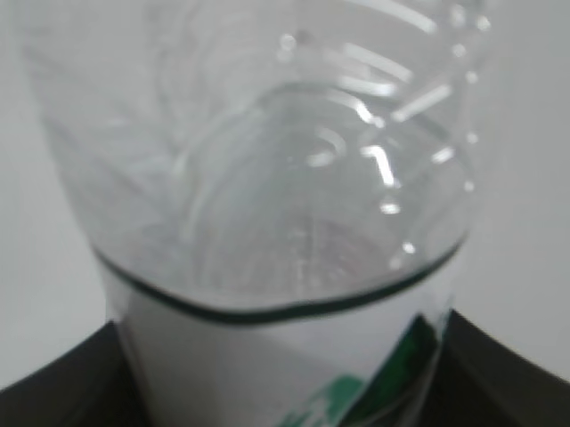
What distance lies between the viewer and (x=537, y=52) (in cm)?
26.8

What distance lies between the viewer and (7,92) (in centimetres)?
26.2

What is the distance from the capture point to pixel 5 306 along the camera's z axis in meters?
0.185

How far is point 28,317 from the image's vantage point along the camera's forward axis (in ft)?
0.612

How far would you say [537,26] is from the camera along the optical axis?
0.903 feet
